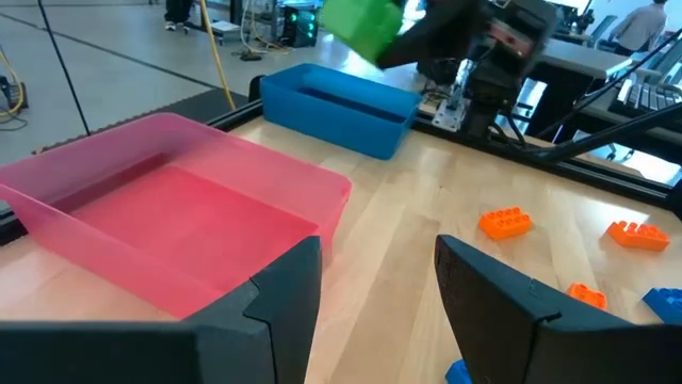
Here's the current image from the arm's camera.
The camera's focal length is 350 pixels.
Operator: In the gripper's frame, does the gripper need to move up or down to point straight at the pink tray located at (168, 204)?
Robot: down
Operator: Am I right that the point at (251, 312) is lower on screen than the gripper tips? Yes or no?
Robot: yes
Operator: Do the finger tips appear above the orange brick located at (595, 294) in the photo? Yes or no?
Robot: yes
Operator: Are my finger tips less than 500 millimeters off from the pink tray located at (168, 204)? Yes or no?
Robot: yes
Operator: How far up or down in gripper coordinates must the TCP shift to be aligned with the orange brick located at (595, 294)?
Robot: down by 15.7 centimeters
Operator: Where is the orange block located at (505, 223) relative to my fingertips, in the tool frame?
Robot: right by 19.4 centimeters; down by 12.7 centimeters; forward by 30.3 centimeters
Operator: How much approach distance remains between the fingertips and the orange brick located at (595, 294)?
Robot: around 19.5 centimeters
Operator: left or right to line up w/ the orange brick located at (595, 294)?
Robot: right
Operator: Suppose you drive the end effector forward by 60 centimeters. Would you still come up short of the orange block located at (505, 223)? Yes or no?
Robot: no
